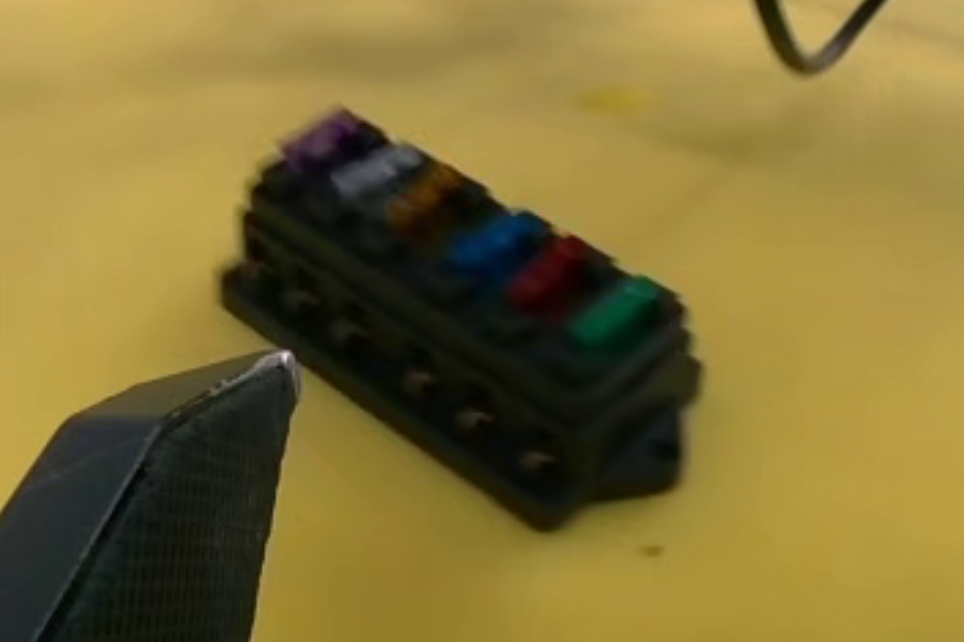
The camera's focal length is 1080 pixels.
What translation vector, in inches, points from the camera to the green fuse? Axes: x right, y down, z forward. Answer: (0.4, 0.1, 7.7)
